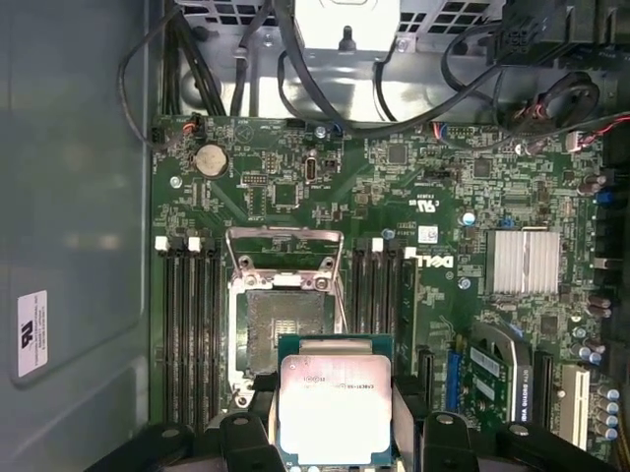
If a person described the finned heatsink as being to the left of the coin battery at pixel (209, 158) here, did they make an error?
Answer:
yes
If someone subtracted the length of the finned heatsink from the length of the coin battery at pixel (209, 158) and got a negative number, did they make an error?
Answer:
no
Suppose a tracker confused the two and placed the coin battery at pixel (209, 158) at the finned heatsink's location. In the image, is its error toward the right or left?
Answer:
right
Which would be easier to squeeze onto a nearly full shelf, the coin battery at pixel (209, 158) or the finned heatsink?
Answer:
the coin battery
